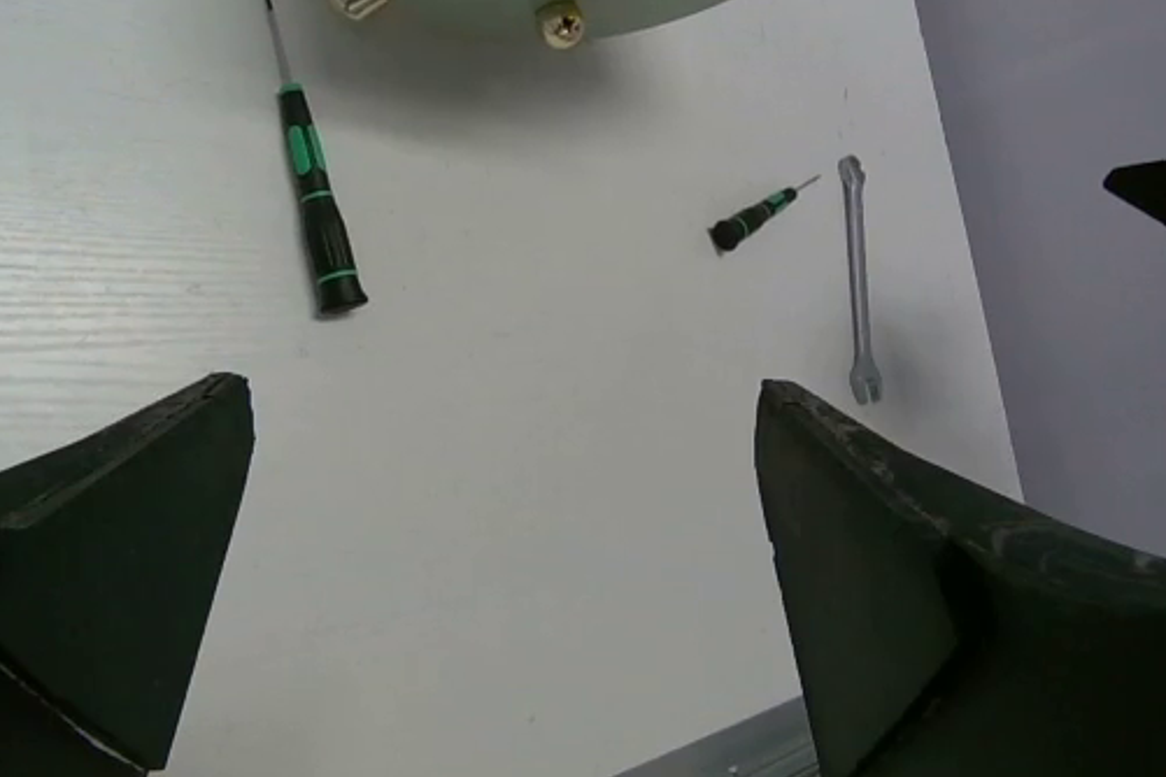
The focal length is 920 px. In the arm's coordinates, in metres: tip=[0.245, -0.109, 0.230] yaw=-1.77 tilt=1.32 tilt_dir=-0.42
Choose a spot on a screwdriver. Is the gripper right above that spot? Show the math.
Screwdriver: at (329, 250)
Spot straight below the gripper: (87, 510)
Gap right in the image ≈ 0.071 m
Gap up in the image ≈ 0.109 m
Image right, in the arm's axes = (cos(yaw), sin(yaw)) = (cos(-1.77), sin(-1.77)) = (-0.198, -0.980)
Image up, in the arm's axes = (-sin(yaw), cos(yaw)) = (0.980, -0.198)
Move = gap right × image right + gap up × image up = 0.071 × (-0.198, -0.980) + 0.109 × (0.980, -0.198) = (0.093, -0.091) m
New position = tip + move = (0.245, -0.109) + (0.093, -0.091) = (0.338, -0.200) m
Distance to move = √(0.093² + (-0.091)²) = 0.130 m
Lined up (within 0.02 m)? 0.130 ≥ 0.02, so no
